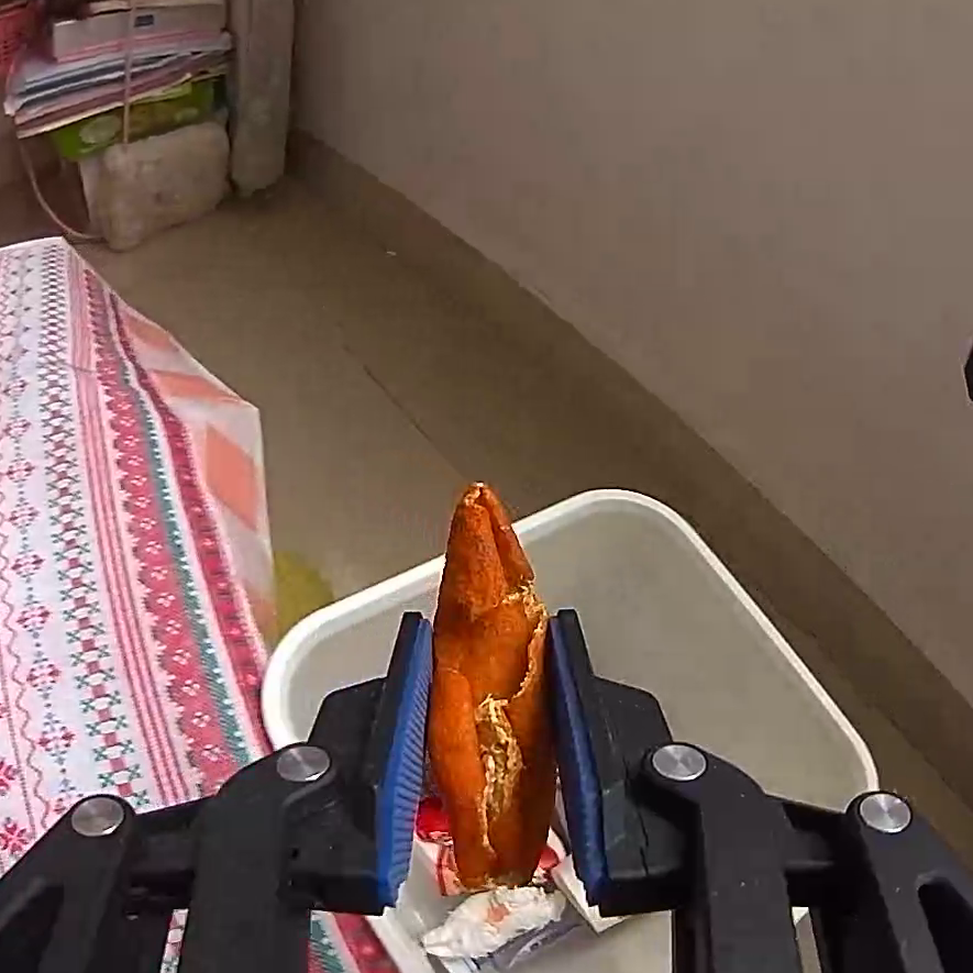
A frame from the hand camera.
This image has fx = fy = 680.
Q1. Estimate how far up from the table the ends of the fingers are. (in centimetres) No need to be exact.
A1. 14 cm

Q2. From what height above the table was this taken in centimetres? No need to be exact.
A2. 26 cm

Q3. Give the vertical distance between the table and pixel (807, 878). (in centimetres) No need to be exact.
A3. 19 cm

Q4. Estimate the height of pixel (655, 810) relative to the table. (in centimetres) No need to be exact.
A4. 18 cm

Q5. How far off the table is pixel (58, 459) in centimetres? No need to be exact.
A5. 0 cm

